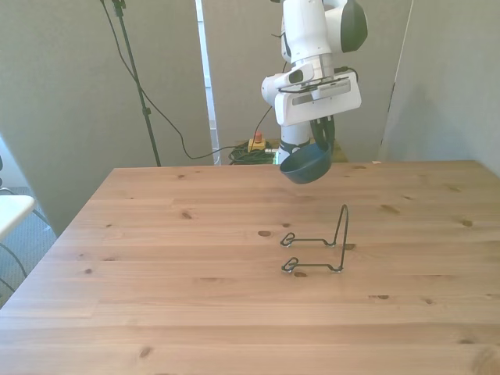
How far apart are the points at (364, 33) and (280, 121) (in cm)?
26.9
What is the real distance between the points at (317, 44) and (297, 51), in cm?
4.2
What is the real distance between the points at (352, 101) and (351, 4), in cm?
20.5
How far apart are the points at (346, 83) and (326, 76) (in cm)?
7.0
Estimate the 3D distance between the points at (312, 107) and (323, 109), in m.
0.027
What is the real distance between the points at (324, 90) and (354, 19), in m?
0.157
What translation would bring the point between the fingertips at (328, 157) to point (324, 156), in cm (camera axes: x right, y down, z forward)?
-0.9, -0.2, -0.2
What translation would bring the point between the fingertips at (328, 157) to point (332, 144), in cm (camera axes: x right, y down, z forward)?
0.5, -2.7, -1.5
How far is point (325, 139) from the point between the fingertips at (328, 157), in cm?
4.6
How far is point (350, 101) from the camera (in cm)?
68.1
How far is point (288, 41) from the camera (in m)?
0.635
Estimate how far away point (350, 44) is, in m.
0.679
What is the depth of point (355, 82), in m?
0.676
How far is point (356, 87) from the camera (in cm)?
67.9
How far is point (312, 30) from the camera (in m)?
0.603
